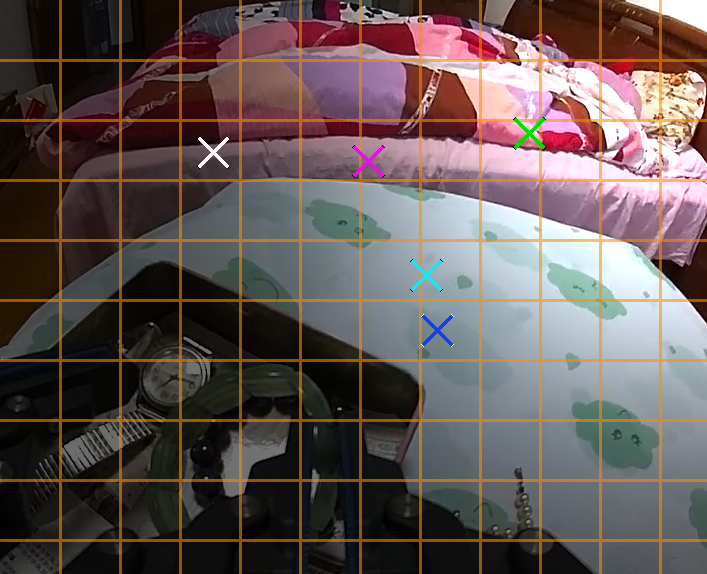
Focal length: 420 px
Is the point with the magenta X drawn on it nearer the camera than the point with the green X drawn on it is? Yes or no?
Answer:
yes
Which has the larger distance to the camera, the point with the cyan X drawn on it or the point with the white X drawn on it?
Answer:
point with the white X drawn on it
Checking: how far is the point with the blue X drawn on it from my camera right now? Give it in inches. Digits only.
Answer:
9.7
